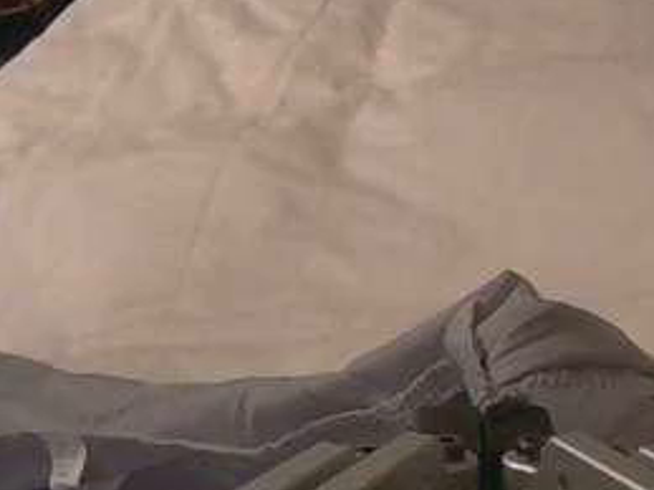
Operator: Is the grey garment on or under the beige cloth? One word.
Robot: On
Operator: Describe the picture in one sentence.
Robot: A gripper at the bottom edge is at a bunched-up grey garment lying on a wrinkled beige cloth surface.
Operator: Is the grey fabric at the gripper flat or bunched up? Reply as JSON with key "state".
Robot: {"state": "bunched up"}
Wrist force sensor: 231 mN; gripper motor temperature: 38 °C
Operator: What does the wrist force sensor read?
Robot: The wrist force sensor reads 231 mN.
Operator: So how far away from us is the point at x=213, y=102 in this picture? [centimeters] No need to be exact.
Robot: 91 centimeters.
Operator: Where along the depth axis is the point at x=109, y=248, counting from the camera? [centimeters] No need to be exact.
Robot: 73 centimeters.
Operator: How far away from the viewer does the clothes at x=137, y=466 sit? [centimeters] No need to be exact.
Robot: 39 centimeters.
